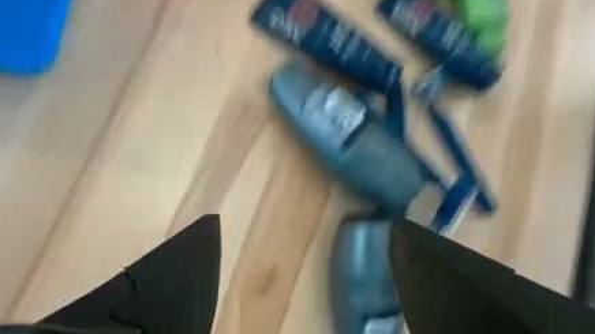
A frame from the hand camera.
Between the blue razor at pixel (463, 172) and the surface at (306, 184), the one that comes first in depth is the surface at (306, 184).
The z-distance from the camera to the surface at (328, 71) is 295 mm.
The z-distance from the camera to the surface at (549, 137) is 383 mm.
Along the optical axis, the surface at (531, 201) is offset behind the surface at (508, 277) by 288 mm.
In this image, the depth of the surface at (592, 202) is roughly 397 mm.
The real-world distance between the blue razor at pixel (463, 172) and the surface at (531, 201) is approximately 78 mm.
